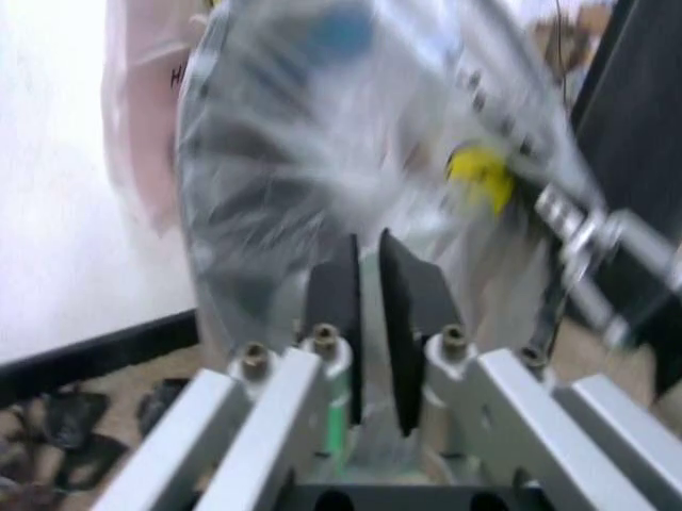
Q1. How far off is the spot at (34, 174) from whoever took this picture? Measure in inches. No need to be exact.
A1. Maybe 14 in.

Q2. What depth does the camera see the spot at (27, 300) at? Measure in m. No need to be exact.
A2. Looks like 0.40 m.

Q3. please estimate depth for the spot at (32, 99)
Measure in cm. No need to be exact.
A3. 33 cm, roughly.

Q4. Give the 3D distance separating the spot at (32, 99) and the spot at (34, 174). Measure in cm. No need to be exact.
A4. Around 6 cm, point to point.

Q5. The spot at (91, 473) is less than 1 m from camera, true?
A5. Yep

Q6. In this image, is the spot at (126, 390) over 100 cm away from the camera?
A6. Nope

